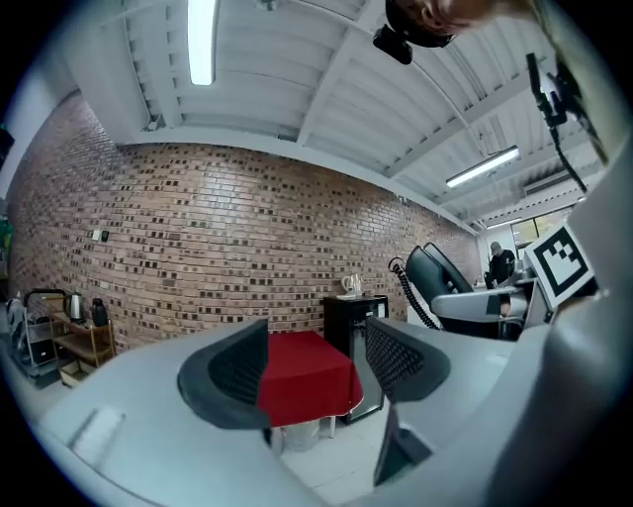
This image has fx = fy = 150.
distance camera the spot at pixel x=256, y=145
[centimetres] The spot at pixel x=256, y=145 sits about 157 centimetres away.
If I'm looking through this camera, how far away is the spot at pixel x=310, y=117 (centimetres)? Its depth is about 145 centimetres.
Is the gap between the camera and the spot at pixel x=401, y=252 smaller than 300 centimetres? Yes.
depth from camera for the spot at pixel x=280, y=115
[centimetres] About 151 centimetres from the camera.
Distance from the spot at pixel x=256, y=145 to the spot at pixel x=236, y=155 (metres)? Close to 0.32 metres.
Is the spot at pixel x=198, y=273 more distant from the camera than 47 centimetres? Yes.
